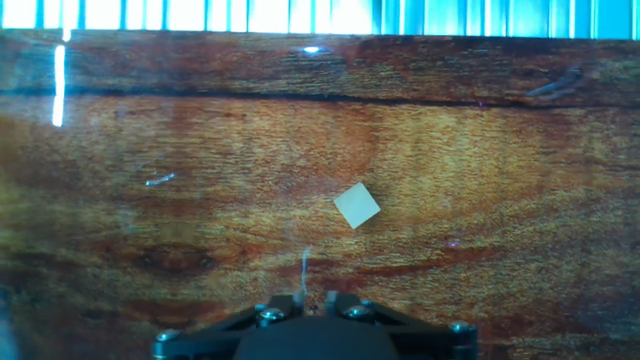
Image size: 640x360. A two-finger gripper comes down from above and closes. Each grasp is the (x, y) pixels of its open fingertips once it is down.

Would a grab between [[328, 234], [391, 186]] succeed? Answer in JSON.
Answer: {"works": true}

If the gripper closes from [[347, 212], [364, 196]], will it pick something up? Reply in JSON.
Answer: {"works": false, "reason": "too_narrow"}

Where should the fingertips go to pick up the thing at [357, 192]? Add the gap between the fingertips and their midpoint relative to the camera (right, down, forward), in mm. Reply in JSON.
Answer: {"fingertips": [[333, 221], [378, 187]], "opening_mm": 52, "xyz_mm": [30, 27, 416]}

